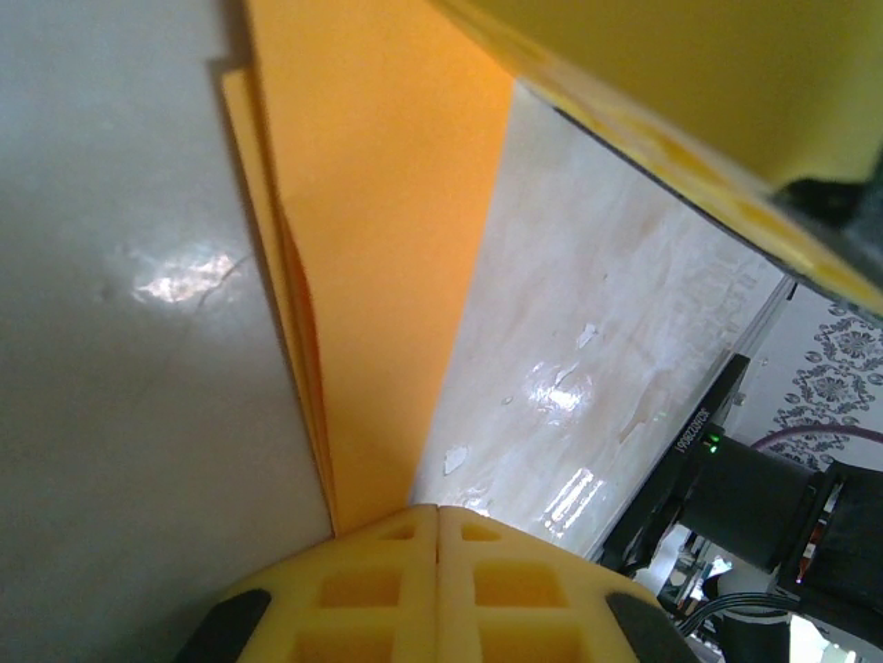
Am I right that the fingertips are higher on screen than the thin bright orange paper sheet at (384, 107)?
no
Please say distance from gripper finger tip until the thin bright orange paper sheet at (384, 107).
7 centimeters
